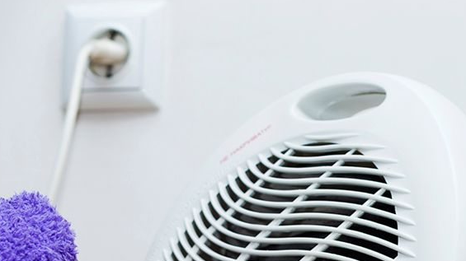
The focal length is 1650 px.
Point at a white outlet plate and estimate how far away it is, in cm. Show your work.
Position in the image: (138, 59)
Endpoints: (109, 2), (126, 109)
Apparent size = sqrt((126 - 109)**2 + (109 - 2)**2) = 108 px
Physical size ~ 7.4 cm
Depth = focal length * physical size / apparent size = 1650 * 7.4 / 108 = 113.1 cm
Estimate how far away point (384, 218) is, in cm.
82.0
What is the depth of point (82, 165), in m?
1.141
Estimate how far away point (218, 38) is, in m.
1.115
